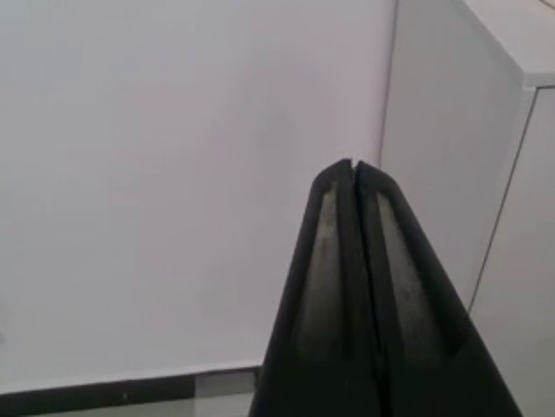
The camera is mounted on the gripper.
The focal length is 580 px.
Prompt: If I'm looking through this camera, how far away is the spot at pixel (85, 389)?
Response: About 110.1 centimeters from the camera.

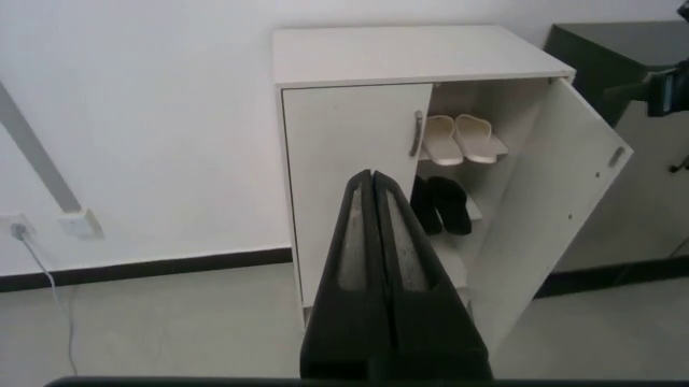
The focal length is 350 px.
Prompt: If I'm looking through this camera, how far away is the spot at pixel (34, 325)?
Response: About 117.9 centimeters from the camera.

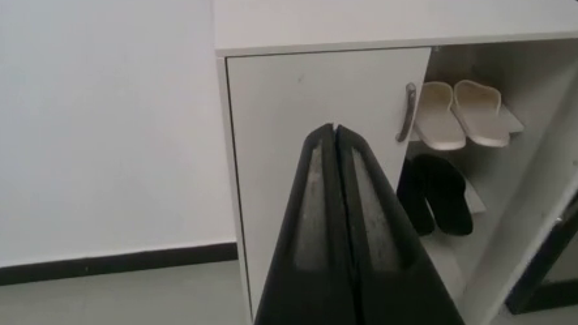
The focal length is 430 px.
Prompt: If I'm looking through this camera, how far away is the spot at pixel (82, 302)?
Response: About 122.6 centimeters from the camera.

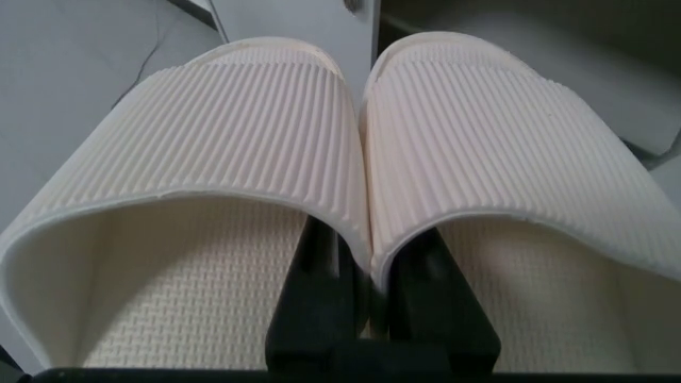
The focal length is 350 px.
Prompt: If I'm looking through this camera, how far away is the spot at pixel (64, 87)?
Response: About 127.7 centimeters from the camera.

